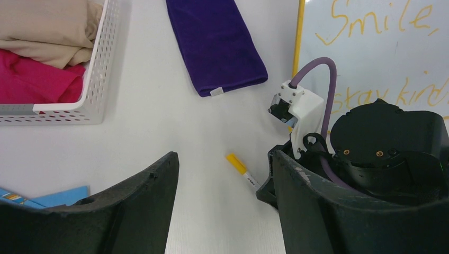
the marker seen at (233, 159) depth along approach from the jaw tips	12.3 cm
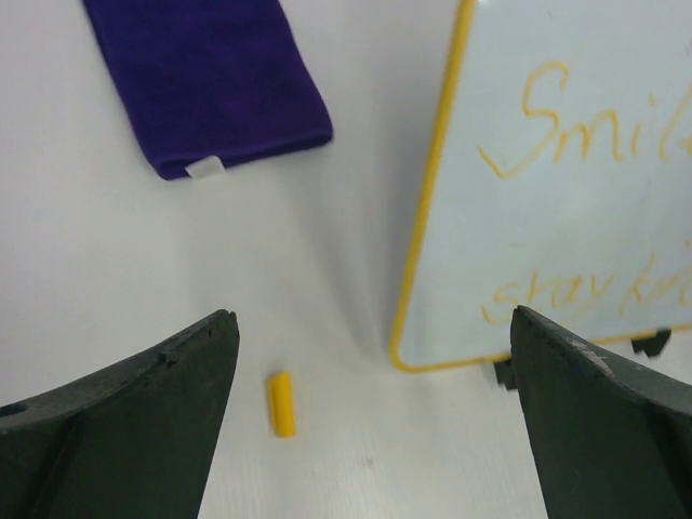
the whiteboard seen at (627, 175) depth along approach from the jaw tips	14.3 cm
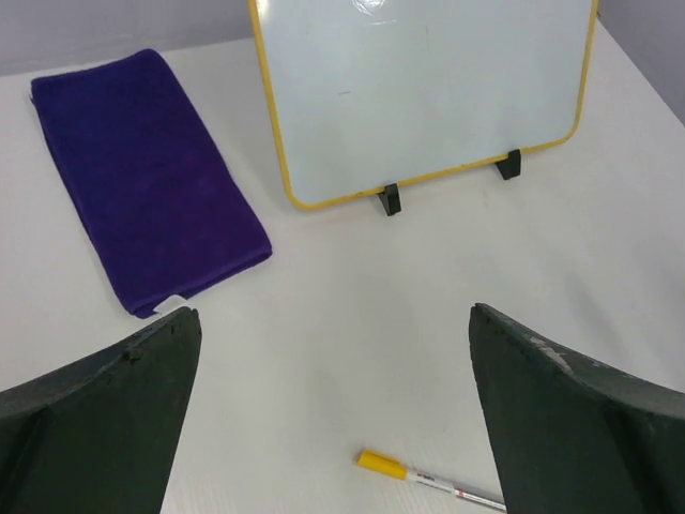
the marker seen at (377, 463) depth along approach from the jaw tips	3.3 cm
